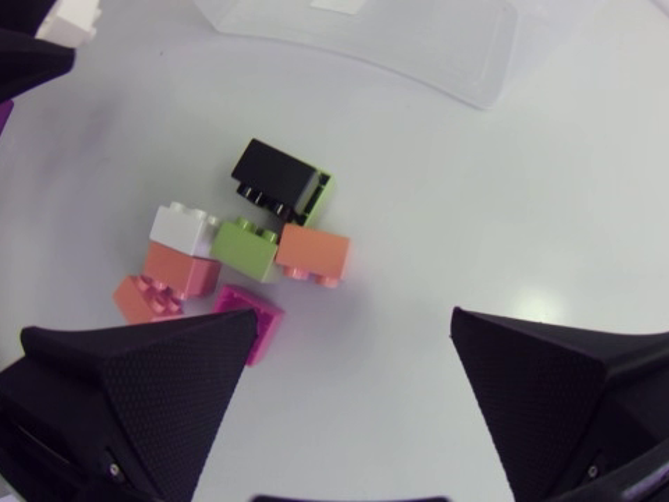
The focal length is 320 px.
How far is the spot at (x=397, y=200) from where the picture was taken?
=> 17.2 cm
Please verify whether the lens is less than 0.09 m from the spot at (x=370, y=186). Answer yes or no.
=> no
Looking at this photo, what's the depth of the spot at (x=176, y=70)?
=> 20.2 cm
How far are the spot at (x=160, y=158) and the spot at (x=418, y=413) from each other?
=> 23.2 cm
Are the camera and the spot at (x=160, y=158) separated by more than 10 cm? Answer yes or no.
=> yes
